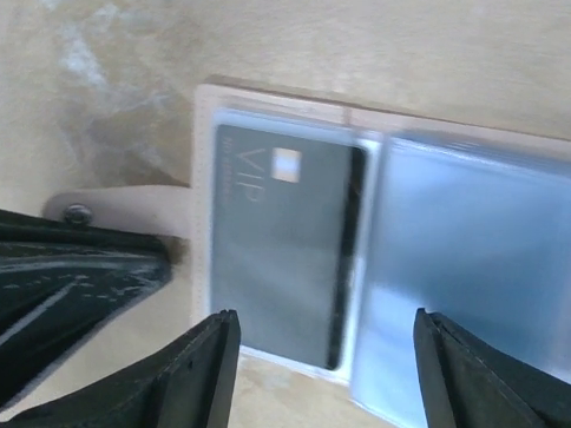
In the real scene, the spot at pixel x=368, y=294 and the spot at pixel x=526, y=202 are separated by 0.06 m, point to point.
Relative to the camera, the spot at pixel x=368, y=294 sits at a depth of 0.17 m.
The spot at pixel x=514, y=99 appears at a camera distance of 0.14 m.
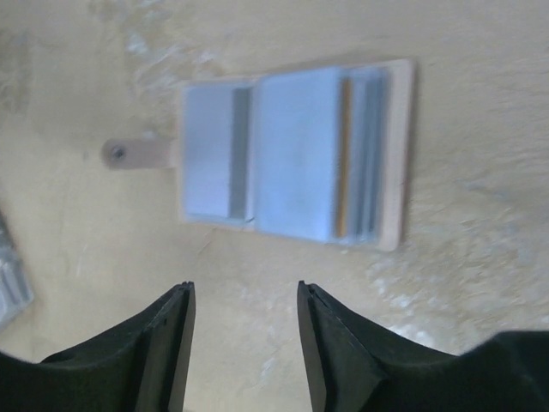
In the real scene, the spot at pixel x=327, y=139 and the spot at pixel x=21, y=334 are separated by 0.41 m, point to point.
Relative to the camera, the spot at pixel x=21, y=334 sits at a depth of 0.40 m.
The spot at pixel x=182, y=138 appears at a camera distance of 0.28 m.
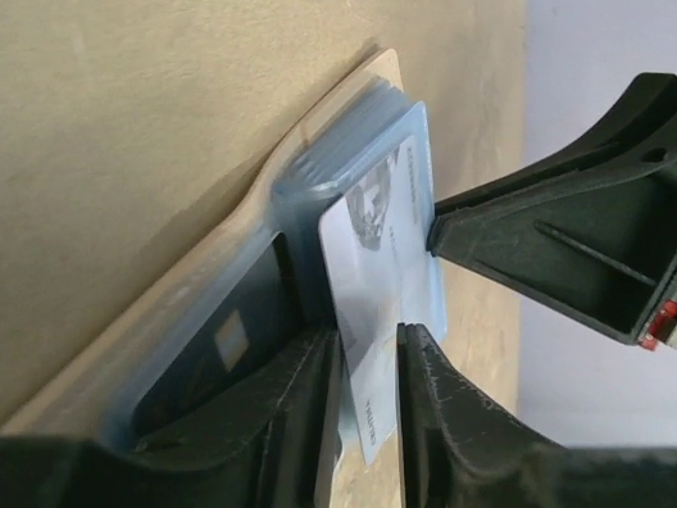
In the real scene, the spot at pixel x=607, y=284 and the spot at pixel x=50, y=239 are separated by 0.17 m, point to point.
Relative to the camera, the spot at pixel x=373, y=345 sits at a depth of 0.16 m.
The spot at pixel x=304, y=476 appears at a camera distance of 0.09 m.
